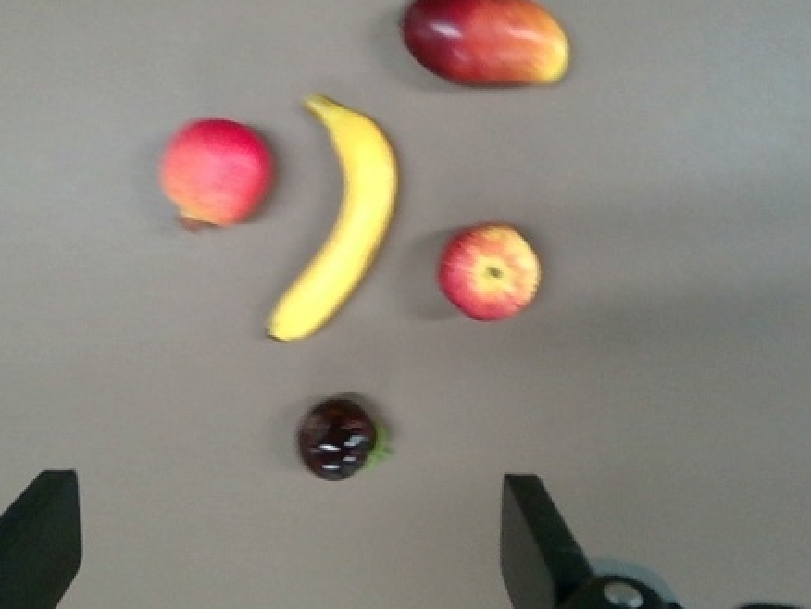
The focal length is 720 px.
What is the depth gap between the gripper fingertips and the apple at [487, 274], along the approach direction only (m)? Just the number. 0.34
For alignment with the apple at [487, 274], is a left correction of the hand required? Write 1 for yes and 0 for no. 0
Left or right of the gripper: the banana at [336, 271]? right
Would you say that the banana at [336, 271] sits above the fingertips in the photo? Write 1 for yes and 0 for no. 1
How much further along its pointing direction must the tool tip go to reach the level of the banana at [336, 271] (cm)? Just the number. 37
